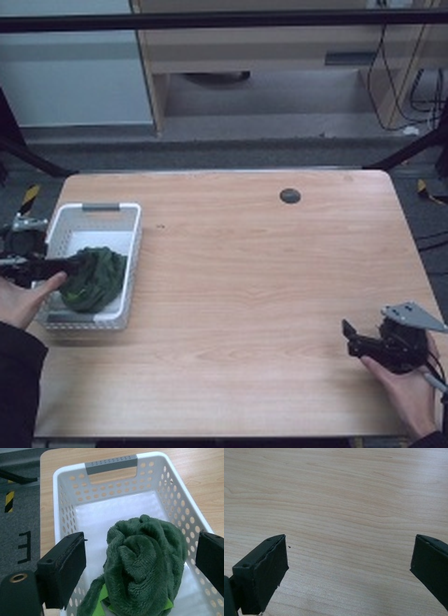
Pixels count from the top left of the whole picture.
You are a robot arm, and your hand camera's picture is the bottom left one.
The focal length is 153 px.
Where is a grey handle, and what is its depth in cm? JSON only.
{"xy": [112, 464], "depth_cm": 22.8}
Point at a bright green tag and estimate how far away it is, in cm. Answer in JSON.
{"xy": [103, 595], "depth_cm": 15.8}
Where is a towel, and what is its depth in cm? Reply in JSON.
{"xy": [145, 563], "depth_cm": 12.8}
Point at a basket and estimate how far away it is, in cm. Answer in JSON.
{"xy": [64, 511], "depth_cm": 20.7}
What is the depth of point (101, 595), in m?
0.16
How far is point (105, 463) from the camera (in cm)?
22.5
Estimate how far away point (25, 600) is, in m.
0.05
